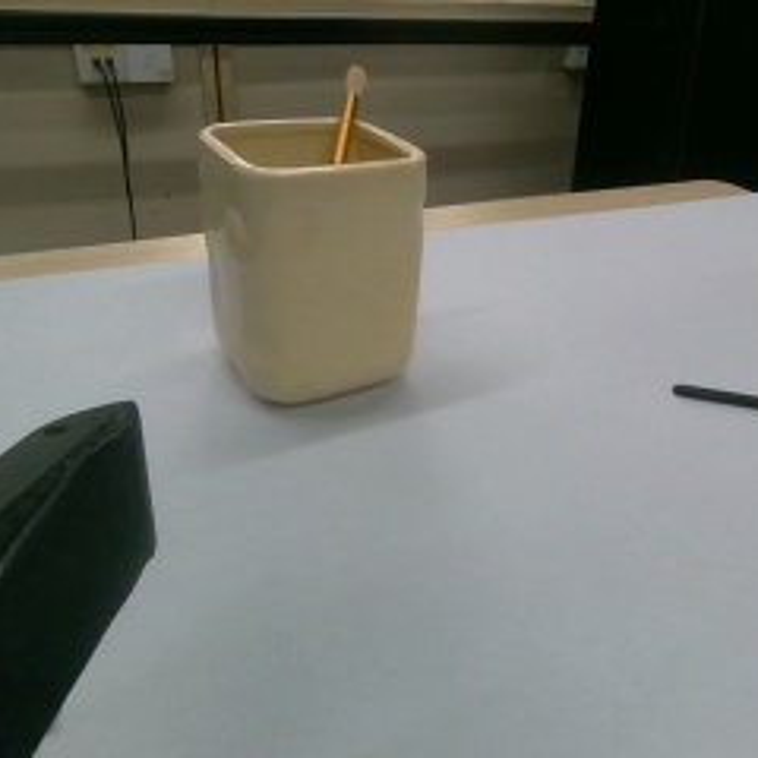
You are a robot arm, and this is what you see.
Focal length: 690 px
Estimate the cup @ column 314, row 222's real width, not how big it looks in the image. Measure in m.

Approximately 0.093 m

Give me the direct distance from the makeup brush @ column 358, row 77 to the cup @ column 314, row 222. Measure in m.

Approximately 0.103 m

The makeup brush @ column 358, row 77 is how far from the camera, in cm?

Approximately 32.6 cm

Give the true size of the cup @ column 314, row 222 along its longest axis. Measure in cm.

Approximately 13.4 cm

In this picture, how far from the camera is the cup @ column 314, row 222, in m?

Approximately 0.267 m

